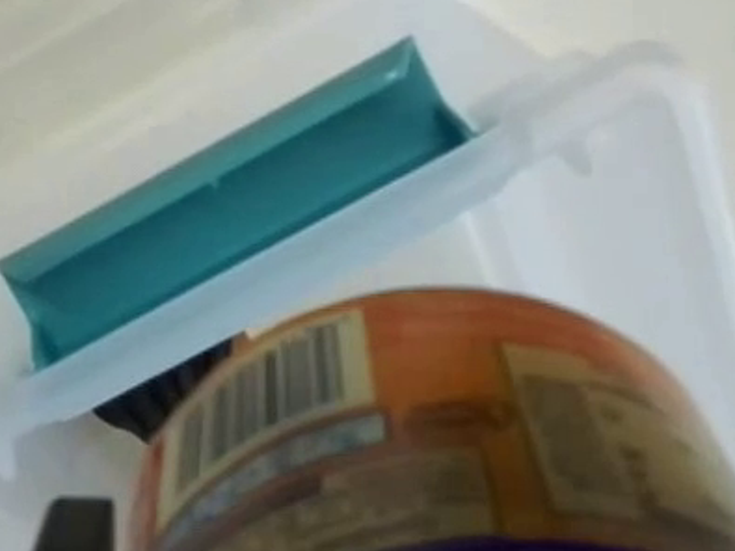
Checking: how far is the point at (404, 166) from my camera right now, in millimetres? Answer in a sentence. In camera coordinates, the point at (404, 166) has a depth of 243 millimetres.
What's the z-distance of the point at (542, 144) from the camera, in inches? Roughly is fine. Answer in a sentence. Along the camera's viewing axis, the point at (542, 144) is 9 inches out.
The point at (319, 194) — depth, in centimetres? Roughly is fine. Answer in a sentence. Relative to the camera, the point at (319, 194) sits at a depth of 24 centimetres.
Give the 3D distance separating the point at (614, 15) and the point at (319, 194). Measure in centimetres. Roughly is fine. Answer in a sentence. Between the point at (614, 15) and the point at (319, 194), the distance is 18 centimetres.
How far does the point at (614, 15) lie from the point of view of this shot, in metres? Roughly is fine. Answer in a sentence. The point at (614, 15) lies at roughly 0.39 metres from the camera.
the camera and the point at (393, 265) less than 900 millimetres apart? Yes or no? Yes.
